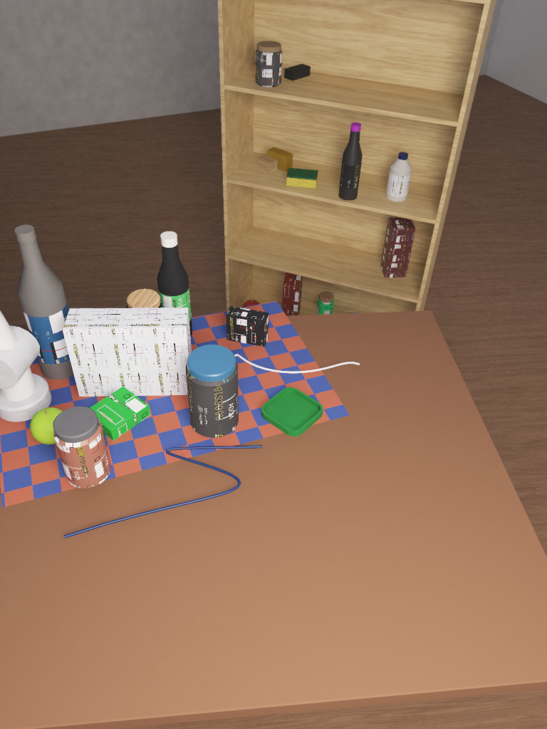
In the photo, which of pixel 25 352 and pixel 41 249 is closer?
pixel 25 352

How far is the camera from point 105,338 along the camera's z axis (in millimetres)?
1062

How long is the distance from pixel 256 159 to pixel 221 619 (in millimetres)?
1713

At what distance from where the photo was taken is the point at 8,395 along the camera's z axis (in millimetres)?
1082

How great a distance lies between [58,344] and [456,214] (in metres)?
2.57

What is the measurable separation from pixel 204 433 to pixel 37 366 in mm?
384

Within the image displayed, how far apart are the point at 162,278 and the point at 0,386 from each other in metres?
0.35

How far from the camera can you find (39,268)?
3.437 ft

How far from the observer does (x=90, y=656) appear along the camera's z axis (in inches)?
31.60

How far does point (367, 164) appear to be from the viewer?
211.1cm

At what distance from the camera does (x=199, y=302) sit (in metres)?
2.57

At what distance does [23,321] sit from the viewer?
2.44 m

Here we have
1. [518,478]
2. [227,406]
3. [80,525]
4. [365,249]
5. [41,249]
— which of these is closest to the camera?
[80,525]

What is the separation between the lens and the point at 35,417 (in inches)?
40.82

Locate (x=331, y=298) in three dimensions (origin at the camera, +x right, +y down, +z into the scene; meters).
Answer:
(0.227, -0.258, 2.430)

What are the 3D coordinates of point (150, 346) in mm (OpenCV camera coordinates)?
(-213, -32, 1078)

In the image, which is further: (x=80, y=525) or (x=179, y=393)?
(x=179, y=393)
